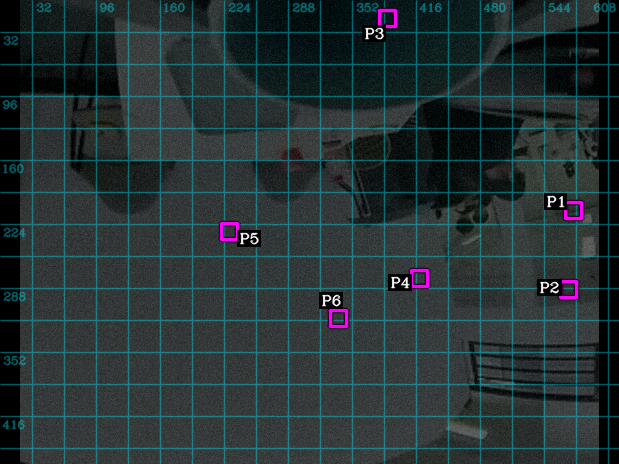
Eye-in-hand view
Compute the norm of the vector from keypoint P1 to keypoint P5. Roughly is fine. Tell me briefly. ~660 centimetres
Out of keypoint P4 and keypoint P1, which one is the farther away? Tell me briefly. Keypoint P1, it's more distant.
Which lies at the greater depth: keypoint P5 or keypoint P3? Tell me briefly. It would be keypoint P5.
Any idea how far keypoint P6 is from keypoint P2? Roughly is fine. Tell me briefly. Around 296 centimetres.
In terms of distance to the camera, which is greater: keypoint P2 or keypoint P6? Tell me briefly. Farther: keypoint P2
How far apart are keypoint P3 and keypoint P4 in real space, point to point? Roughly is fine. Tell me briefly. Around 282 centimetres.
